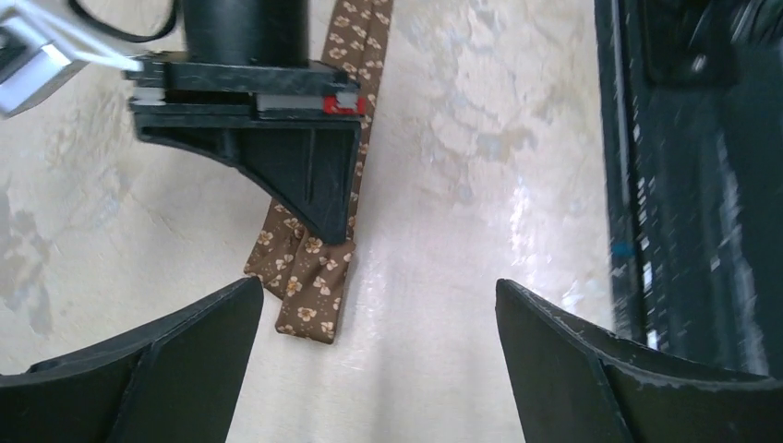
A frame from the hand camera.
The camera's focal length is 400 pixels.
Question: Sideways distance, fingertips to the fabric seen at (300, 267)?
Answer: For the fabric seen at (300, 267): 5.1 cm left.

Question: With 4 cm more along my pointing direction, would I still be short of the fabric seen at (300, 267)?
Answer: yes

